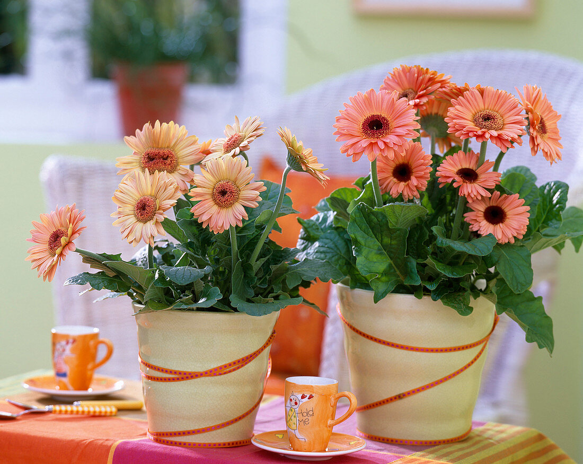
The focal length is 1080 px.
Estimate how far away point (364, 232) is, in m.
1.15
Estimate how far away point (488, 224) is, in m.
1.12
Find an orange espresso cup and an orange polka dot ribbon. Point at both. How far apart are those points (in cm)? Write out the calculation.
Orange espresso cup: at (313, 411), depth ≈ 110.2 cm
Orange polka dot ribbon: at (423, 387), depth ≈ 116.8 cm
Difference across the image ≈ 12.1 cm
Depth difference = 116.8 − 110.2 = 6.6 cm
Total distance = √(difference across the image² + depth difference²) = √(12.1² + 6.6²) = 13.8 cm
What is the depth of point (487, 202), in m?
1.14
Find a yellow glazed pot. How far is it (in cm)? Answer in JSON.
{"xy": [413, 365], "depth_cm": 116.4}
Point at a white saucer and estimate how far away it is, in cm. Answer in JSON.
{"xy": [285, 450], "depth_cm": 109.7}
